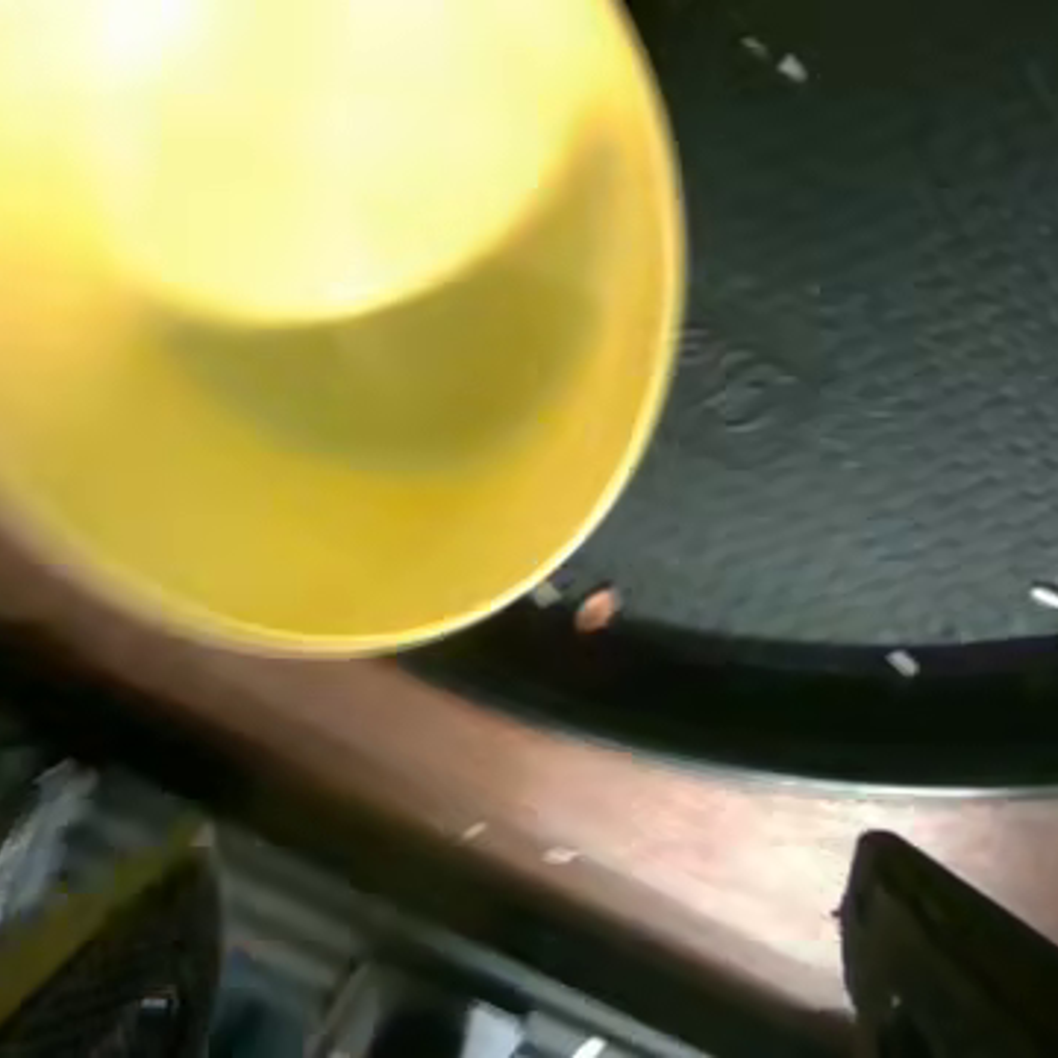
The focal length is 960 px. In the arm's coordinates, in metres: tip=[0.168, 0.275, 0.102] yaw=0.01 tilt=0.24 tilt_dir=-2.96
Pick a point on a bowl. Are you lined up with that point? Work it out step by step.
Bowl: pixel (248, 295)
Going straight down, the gripper lands at: (657, 467)
Offset right in the image ≈ -0.081 m
Offset up in the image ≈ 0.030 m
Image right, in the arm's axes = (cos(yaw), sin(yaw)) = (cos(0.01), sin(0.01)) = (1.000, 0.010)
Image up, in the arm's axes = (-sin(yaw), cos(yaw)) = (-0.010, 1.000)
Move = offset right * image right + offset up * image up = -0.081 * (1.000, 0.010) + 0.030 * (-0.010, 1.000) = (-0.081, 0.029) m
Goal = tip + move = (0.168, 0.275) + (-0.081, 0.029) = (0.087, 0.304) m
Distance to move = sqrt((-0.081)^2 + 0.029^2) = 0.086 m
Lined up (within 0.02 m)? 0.086 >= 0.02, so no
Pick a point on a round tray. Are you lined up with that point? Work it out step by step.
Round tray: pixel (1006, 442)
Going straight down, the gripper lands at: (657, 467)
Offset right in the image ≈ 0.061 m
Offset up in the image ≈ 0.011 m
Image right, in the arm's axes = (cos(yaw), sin(yaw)) = (cos(0.01), sin(0.01)) = (1.000, 0.010)
Image up, in the arm's axes = (-sin(yaw), cos(yaw)) = (-0.010, 1.000)
Move = offset right * image right + offset up * image up = 0.061 * (1.000, 0.010) + 0.011 * (-0.010, 1.000) = (0.061, 0.012) m
Goal = tip + move = (0.168, 0.275) + (0.061, 0.012) = (0.229, 0.287) m
Distance to move = sqrt(0.061^2 + 0.012^2) = 0.062 m
Lined up (within 0.02 m)? 0.062 >= 0.02, so no
